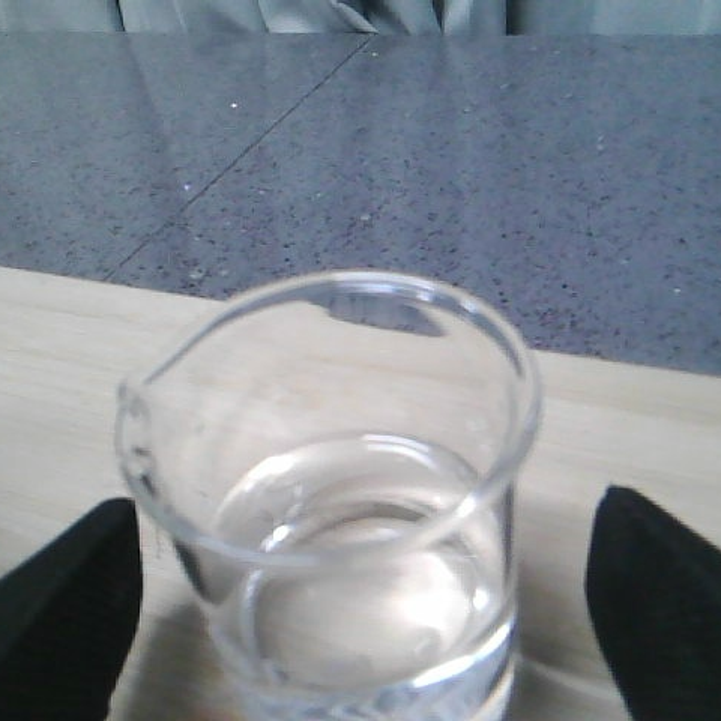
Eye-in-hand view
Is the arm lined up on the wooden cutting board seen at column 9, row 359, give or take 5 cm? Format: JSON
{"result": false}
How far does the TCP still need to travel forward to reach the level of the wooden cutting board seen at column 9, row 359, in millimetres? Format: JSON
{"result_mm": 91}
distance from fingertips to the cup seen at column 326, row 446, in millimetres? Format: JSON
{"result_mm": 21}
